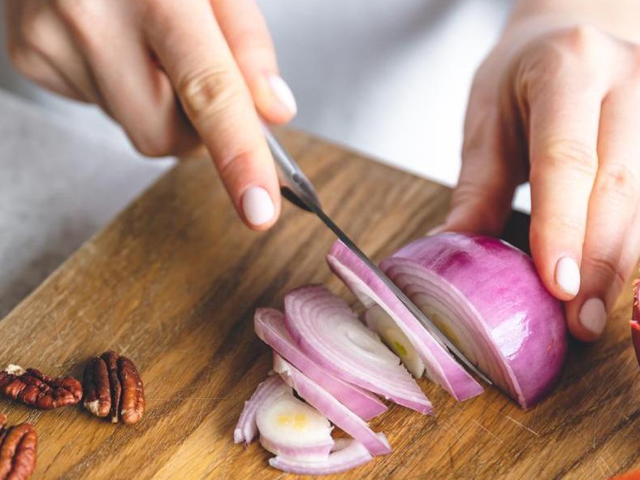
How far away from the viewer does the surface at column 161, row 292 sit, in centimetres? 48.2 cm, roughly.
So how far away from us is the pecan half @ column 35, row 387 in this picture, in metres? 0.437 m.
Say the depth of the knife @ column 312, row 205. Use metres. About 0.480 m.
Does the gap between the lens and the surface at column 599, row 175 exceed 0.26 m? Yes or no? yes
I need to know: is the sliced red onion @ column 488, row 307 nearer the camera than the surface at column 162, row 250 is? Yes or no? yes
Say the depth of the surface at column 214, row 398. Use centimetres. 44.7 cm.
